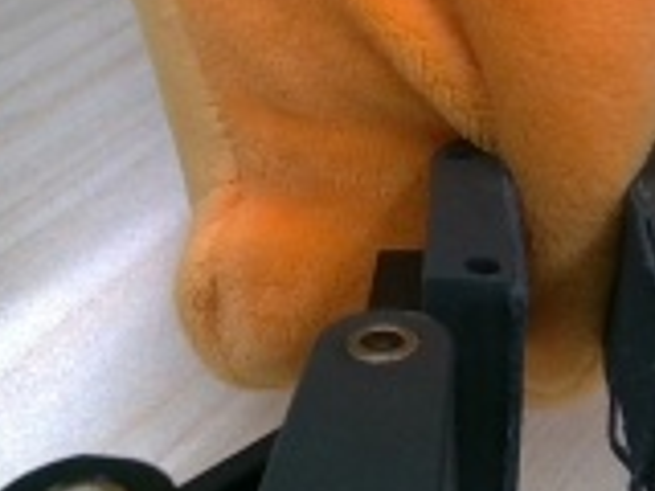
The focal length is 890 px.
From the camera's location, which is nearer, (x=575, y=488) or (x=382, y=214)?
(x=382, y=214)

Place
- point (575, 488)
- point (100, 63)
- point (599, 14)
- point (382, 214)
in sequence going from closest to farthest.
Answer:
point (599, 14) < point (382, 214) < point (575, 488) < point (100, 63)

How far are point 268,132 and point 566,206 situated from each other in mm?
34

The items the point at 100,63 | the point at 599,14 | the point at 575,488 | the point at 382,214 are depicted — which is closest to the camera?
the point at 599,14

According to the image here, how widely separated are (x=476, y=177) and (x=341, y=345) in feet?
0.091

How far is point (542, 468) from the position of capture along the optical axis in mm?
151

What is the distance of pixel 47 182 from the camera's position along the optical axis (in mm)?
173

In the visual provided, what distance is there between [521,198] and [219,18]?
0.122 feet

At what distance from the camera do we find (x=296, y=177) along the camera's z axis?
0.337ft

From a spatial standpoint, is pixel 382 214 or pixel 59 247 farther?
pixel 59 247

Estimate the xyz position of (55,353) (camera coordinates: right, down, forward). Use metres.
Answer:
(-0.043, 0.017, 0.156)

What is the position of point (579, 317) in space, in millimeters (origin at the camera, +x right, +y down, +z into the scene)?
(28, 8, 98)

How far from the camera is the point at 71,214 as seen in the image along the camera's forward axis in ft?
0.557

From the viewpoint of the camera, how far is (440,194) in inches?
3.42

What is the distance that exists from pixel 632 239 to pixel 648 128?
12 mm

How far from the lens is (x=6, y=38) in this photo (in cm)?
19.0

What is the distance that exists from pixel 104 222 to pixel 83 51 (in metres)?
0.042

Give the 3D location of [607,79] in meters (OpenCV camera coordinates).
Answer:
(0.027, -0.016, 0.081)

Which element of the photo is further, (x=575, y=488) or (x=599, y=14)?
(x=575, y=488)

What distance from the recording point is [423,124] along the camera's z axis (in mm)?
96

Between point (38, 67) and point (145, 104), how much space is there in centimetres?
2.2

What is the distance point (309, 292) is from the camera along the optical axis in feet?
0.344

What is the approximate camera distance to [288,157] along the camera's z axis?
0.334 feet
